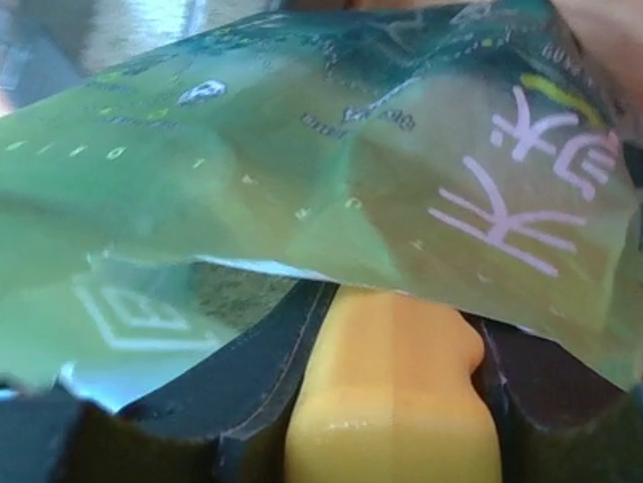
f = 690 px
* **more distant of pixel (247, 89) / pixel (521, 382):** Pixel (247, 89)
* **more distant of pixel (598, 162) / pixel (403, 373):** Pixel (598, 162)
* **more distant of pixel (47, 79) / pixel (154, 106):** Pixel (47, 79)
* **3D dist pixel (598, 162) to pixel (47, 79):** 39 centimeters
* **spatial distance pixel (502, 148) to pixel (521, 382):** 9 centimeters
